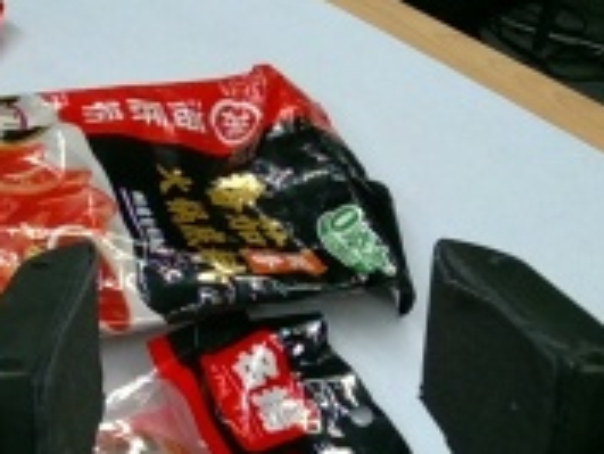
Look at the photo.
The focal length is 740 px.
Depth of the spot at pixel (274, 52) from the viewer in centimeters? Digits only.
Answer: 44.2
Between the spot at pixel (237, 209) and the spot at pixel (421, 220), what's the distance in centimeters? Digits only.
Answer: 9.2
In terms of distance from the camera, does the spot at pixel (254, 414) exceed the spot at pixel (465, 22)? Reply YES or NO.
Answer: NO
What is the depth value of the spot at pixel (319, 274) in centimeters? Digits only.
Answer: 28.6
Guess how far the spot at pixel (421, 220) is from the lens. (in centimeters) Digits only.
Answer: 35.5
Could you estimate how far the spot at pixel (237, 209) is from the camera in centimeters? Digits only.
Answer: 31.2
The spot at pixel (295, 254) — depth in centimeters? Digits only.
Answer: 29.5
